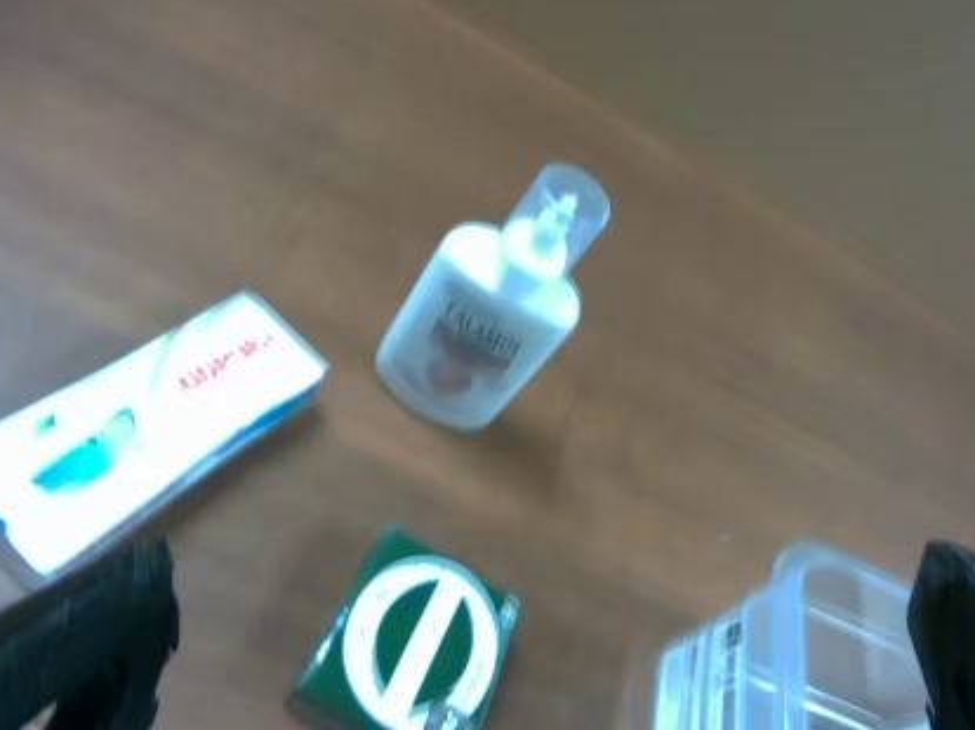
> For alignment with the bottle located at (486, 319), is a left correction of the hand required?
yes
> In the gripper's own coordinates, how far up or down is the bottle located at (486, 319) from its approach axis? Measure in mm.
The gripper should go 63 mm down.
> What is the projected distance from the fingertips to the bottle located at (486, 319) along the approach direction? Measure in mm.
Something like 196 mm.
